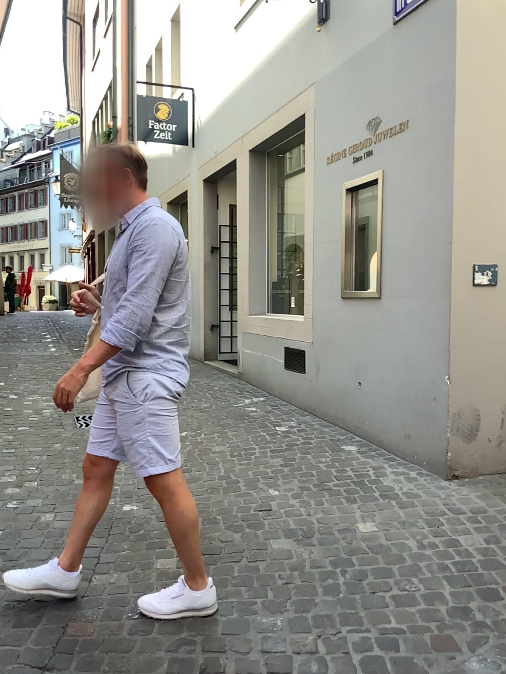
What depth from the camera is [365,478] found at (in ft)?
11.7

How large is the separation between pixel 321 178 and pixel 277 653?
365 cm

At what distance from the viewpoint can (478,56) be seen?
339cm

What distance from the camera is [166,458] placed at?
7.11 feet

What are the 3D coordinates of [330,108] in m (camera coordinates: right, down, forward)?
(0.59, -1.75, 4.72)

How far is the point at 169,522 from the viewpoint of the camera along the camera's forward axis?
2226 mm

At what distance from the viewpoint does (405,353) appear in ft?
12.7

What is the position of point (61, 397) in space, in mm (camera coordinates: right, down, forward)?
(-620, 195, 2013)

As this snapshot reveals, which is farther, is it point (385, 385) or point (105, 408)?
point (385, 385)

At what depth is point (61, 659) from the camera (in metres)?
2.04

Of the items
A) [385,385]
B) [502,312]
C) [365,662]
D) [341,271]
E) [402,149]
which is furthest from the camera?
[341,271]

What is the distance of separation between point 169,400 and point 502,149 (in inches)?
97.3

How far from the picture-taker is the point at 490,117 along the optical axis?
3.43 m

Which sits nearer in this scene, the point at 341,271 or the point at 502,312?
the point at 502,312

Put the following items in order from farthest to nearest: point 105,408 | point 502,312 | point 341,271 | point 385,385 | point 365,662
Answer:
point 341,271 → point 385,385 → point 502,312 → point 105,408 → point 365,662

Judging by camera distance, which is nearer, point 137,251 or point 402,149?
point 137,251

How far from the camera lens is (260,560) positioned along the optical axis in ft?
8.69

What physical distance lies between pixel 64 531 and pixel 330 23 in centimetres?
403

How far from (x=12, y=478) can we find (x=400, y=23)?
3625mm

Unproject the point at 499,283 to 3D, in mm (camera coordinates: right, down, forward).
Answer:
(1390, -302, 3491)

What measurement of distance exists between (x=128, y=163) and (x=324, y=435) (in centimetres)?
285

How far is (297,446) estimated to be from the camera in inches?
168

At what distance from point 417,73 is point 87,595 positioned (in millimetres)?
3290
